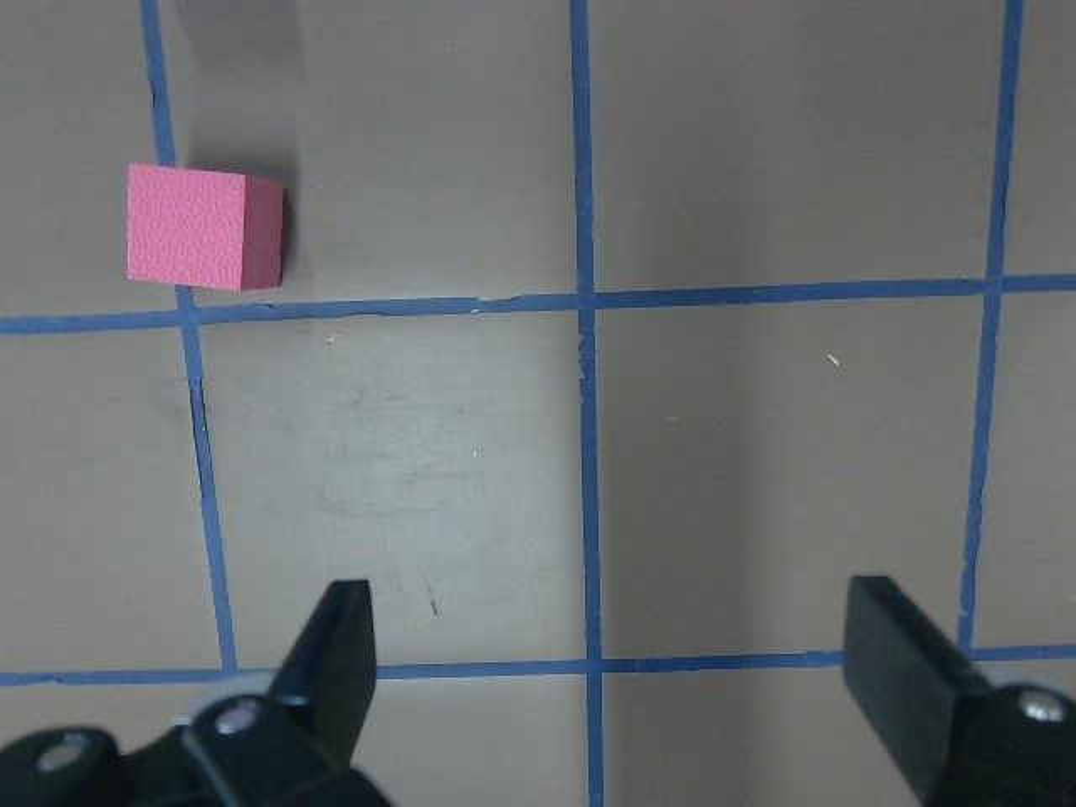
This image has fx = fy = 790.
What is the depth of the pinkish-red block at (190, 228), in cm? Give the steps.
True size ~ 8.0 cm
Opposite edges: (128, 222), (284, 237)
Size in the image = sqrt((284 - 128)**2 + (237 - 222)**2) = 157 px
Depth = focal length * true size / size in the image = 790 * 8.0 / 157 = 40.3 cm
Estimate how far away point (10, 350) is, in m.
0.478
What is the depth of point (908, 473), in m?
0.487
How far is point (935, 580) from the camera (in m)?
0.501
